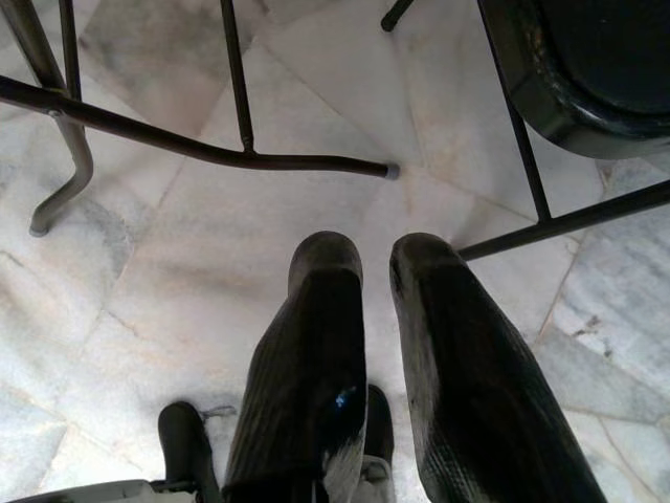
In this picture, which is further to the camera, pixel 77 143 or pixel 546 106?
pixel 77 143

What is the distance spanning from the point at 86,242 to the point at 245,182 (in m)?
0.292

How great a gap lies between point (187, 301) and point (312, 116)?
0.368 m

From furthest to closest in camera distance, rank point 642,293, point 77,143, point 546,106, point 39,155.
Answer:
point 39,155 → point 642,293 → point 77,143 → point 546,106

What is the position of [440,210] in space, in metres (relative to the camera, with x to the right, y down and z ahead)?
(0.168, -0.062, 0.666)

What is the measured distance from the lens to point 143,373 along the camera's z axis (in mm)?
670

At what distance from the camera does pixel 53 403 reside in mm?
681

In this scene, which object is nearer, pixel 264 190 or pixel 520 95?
pixel 520 95

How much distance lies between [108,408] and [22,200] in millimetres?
395

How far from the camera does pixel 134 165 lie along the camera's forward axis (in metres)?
0.722

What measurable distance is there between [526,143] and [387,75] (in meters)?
0.306

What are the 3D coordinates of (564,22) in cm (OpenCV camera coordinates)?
(14.4, -14.1, 25.9)

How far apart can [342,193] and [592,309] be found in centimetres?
42.1

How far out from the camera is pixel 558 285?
0.639 metres

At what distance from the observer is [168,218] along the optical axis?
70.1cm

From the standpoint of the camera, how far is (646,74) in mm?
250

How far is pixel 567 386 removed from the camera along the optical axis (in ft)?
2.056

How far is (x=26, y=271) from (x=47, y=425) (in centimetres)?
25.8

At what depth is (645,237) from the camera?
62.9cm

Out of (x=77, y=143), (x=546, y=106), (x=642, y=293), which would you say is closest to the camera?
(x=546, y=106)

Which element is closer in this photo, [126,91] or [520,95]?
[520,95]

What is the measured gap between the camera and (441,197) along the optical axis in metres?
0.669

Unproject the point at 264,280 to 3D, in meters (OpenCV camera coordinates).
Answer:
(-0.111, 0.049, 0.670)
